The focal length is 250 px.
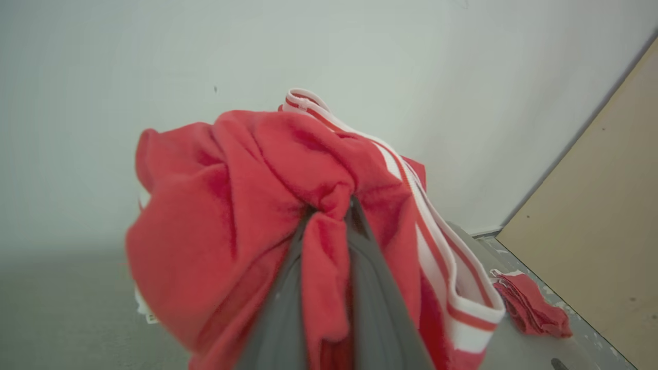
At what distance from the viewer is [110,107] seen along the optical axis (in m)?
0.357

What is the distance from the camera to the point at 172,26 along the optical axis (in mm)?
345

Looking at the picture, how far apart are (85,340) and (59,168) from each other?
0.851 feet

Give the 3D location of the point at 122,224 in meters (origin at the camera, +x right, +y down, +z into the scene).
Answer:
(-0.387, 0.053, 0.448)

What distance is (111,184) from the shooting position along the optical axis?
40.7 centimetres

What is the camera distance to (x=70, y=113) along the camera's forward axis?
13.22 inches

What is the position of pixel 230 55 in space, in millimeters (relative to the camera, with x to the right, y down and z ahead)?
(-163, -228, 397)

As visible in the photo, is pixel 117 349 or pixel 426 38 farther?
pixel 426 38

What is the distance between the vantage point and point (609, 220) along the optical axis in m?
0.853

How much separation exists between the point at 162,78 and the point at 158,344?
0.377m

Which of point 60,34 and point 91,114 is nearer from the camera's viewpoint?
point 60,34

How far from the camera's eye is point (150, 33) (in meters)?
0.336

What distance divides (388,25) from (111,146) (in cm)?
52.0

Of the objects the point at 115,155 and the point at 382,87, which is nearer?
the point at 115,155

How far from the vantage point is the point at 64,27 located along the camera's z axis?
0.950ft

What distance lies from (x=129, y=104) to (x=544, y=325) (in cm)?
83.9

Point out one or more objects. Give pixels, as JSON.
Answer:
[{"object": "red garment", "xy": [231, 205]}]

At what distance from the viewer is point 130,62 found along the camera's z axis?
34.2cm
